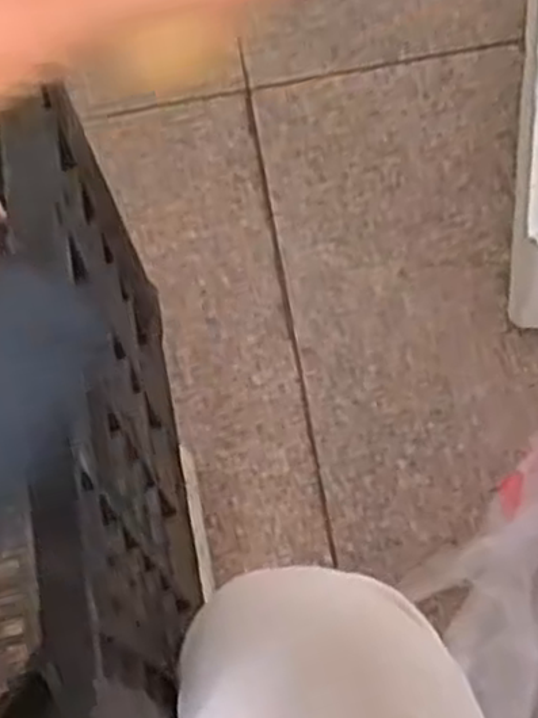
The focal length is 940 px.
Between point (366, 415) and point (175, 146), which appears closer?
point (366, 415)

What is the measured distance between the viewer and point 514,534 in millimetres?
757

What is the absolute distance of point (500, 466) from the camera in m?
0.854

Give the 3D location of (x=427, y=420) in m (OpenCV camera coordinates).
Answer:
(0.151, 0.059, 0.885)

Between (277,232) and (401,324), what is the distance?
16.2 centimetres

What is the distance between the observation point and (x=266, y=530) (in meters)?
0.851

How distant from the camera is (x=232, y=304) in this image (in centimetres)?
95.6

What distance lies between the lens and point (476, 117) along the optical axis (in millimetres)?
1024

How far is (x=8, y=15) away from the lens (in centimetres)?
20.1

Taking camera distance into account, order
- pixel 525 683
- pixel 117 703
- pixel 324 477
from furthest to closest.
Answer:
pixel 324 477
pixel 525 683
pixel 117 703

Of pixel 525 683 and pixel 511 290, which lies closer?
pixel 525 683

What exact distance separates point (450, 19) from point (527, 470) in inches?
21.60

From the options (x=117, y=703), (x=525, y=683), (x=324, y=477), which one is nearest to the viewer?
(x=117, y=703)

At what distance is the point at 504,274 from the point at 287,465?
28.6cm

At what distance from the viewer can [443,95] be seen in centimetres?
104.2

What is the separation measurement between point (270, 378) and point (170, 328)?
11.2cm

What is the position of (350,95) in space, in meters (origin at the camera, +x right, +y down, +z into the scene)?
(0.089, -0.271, 1.052)

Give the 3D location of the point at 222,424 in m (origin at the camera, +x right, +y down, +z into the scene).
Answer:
(-0.043, 0.065, 0.903)

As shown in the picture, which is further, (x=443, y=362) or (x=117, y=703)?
(x=443, y=362)

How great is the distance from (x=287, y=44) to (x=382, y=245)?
0.267 m

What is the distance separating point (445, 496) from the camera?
0.849 meters

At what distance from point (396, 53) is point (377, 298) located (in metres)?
0.296

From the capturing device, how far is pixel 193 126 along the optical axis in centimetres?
106.5
